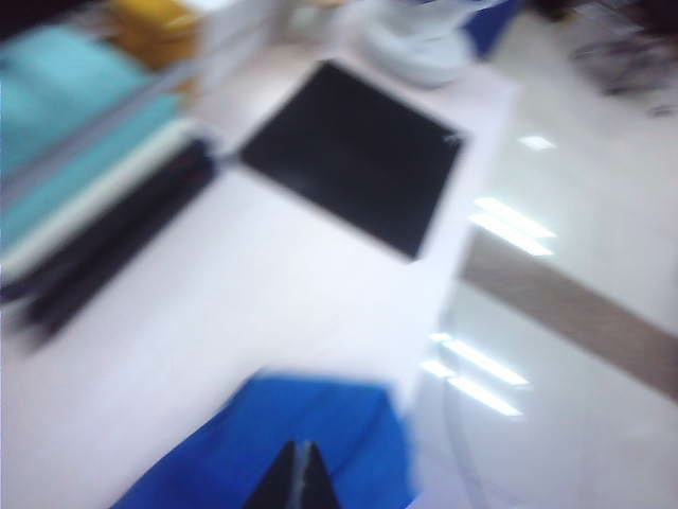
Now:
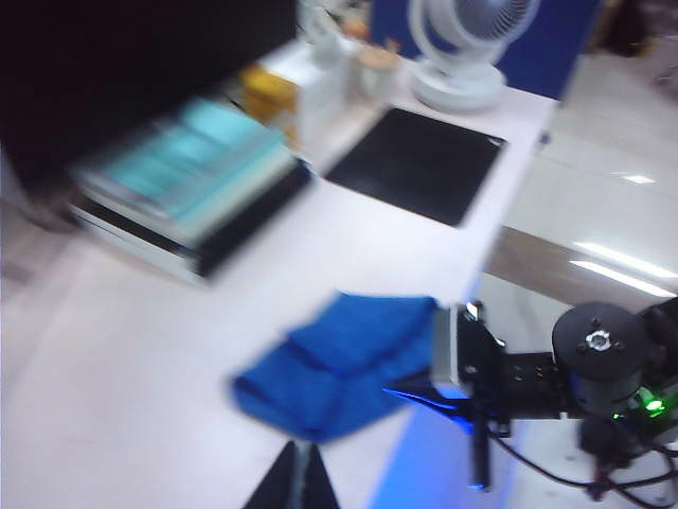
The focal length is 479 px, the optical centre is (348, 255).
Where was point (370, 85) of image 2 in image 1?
[304, 22]
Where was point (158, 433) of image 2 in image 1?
out of view
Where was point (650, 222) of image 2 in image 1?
[550, 204]
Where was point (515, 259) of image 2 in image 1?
hidden
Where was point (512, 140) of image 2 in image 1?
[469, 134]
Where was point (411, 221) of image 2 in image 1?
[347, 244]
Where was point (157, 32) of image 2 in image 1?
out of view
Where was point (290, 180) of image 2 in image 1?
[179, 170]
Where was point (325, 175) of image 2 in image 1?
[233, 155]
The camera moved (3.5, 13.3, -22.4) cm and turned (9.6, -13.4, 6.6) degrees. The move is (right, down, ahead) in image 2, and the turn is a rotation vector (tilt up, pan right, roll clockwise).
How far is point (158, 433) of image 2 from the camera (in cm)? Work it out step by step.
Same point in image 1: out of view, so can't triangulate
Estimated depth ≈ 51.2 cm
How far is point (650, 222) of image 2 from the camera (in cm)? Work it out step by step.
Same point in image 1: (550, 204)
Lens distortion: small
Corrected for the turn = (550, 204) rotated by (-9.6, 13.4, -6.6) degrees = (693, 250)
Disparity in x = 693 - 650 = 43 px
Pixels from centre = 693 - 348 = 345 px
Depth = (focal length · move right - pixels from centre · move ahead) / disparity = (479 · 3.5 - 345 · (-22.4)) / 43 = (1676.5 - (-7728)) / 43 = 9404.5 / 43 = 218.7 cm
